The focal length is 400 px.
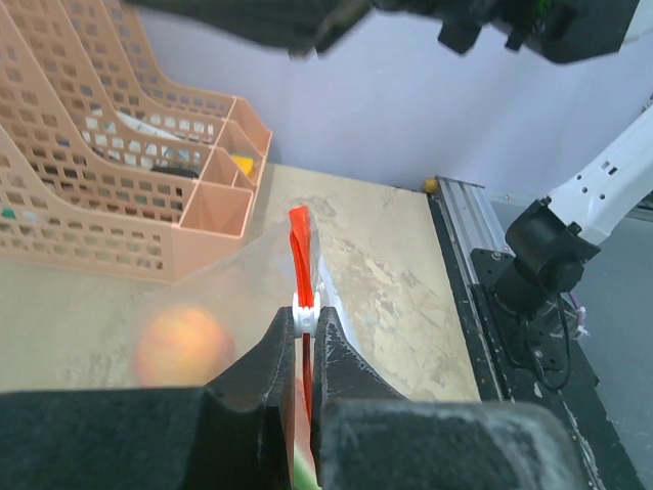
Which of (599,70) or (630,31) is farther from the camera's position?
(599,70)

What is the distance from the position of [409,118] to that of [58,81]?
0.498 meters

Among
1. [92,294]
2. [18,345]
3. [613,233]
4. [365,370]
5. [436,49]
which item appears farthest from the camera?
[613,233]

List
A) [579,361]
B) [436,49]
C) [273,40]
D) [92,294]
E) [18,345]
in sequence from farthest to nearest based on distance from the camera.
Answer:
[436,49], [579,361], [92,294], [18,345], [273,40]

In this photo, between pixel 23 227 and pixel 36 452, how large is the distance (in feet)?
1.529

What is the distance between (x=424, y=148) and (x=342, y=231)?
0.248 m

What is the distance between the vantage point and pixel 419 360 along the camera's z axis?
1.457 feet

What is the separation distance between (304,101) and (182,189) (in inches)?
11.59

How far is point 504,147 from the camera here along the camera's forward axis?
2.309 ft

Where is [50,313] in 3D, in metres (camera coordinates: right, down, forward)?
(-0.273, 0.068, 0.393)

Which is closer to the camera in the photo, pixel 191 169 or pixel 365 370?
pixel 365 370

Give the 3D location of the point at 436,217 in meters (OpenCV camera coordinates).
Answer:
(0.186, -0.046, 0.669)

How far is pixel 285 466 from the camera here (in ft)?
0.262

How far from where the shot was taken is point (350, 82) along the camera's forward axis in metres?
0.637

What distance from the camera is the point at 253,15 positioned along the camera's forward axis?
161 mm

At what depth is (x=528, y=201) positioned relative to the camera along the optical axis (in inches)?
29.88

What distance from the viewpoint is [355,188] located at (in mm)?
680

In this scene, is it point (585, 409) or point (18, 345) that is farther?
point (585, 409)

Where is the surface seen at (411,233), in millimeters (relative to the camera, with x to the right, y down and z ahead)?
(133, -17, 618)

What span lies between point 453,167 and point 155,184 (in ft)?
1.696

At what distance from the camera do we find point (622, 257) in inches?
26.77

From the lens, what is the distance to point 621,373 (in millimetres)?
481

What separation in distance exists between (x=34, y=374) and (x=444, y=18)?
0.423 meters
